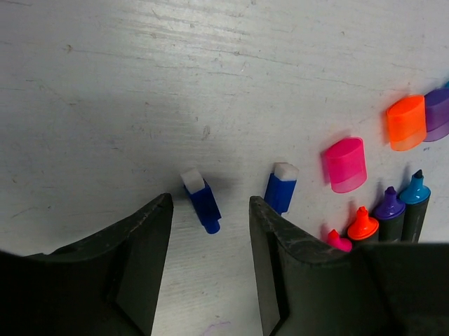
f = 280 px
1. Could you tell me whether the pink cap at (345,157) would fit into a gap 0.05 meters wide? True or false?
true
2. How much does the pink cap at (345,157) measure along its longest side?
Probably 0.03 meters.
